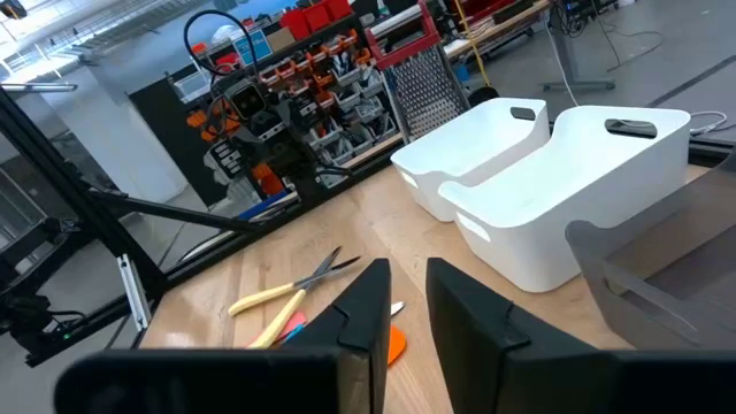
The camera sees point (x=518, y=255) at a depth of 32 cm.
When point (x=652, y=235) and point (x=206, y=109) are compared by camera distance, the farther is point (x=206, y=109).
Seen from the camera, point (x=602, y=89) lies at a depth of 298 cm.
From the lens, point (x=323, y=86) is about 244 cm away.
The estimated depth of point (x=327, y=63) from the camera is 241 cm.
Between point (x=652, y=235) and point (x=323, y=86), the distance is 237 cm.
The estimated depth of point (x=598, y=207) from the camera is 31 cm.
